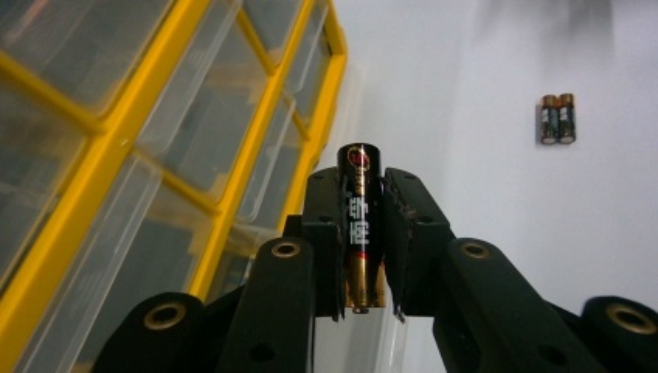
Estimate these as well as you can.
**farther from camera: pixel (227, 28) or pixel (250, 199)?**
Pixel (250, 199).

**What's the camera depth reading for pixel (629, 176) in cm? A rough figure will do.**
29 cm.

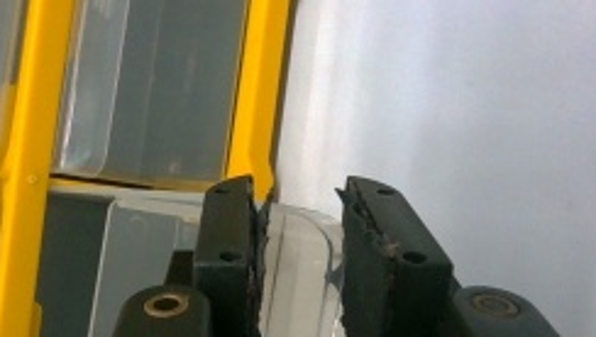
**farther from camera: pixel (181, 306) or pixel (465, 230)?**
Pixel (465, 230).

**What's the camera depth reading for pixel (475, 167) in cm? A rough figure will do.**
19 cm.

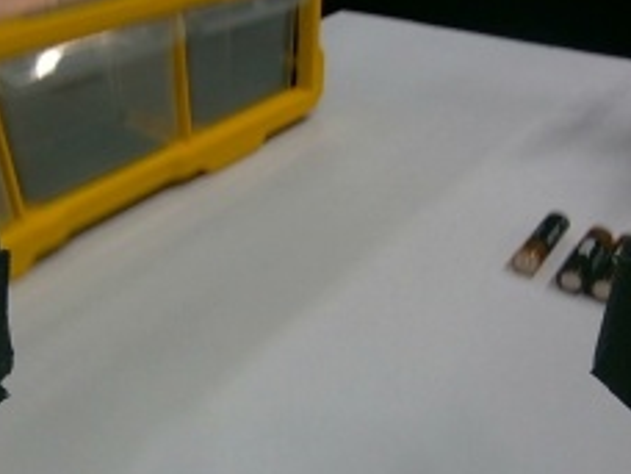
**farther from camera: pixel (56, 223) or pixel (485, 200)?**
Pixel (485, 200).

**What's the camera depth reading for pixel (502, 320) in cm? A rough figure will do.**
29 cm.

